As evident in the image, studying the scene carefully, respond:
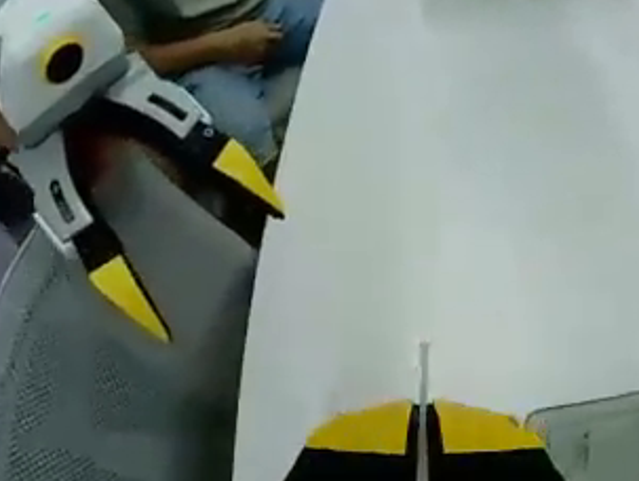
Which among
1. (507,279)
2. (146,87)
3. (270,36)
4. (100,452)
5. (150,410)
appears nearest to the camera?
(146,87)

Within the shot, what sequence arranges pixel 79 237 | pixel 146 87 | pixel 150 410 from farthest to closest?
pixel 150 410, pixel 146 87, pixel 79 237

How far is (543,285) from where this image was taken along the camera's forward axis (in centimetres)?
31.8

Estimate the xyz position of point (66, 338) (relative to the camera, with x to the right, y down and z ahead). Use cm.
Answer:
(-17.3, 6.7, 26.1)

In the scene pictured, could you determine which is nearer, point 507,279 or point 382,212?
point 507,279

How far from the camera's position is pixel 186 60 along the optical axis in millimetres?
864

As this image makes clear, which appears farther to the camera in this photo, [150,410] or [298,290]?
[298,290]

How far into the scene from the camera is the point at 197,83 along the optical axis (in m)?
0.87

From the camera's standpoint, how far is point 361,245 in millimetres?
372

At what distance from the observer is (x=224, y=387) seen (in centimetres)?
35.2

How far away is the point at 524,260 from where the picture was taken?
33.2 cm

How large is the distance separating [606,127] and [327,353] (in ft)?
1.19

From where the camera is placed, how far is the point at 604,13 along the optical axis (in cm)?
49.8

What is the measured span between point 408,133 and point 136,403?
1.138ft

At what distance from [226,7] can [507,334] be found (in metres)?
0.90

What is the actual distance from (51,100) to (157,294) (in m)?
0.17

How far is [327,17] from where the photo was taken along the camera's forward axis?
1.904ft

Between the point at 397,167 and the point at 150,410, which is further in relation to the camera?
the point at 397,167

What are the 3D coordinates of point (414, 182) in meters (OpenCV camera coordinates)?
(0.086, -0.053, 0.395)

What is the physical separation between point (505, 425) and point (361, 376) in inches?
9.02

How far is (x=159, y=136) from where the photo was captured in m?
0.24

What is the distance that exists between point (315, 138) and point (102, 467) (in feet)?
1.18

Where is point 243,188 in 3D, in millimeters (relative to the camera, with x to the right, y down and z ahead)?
(-41, -27, 233)
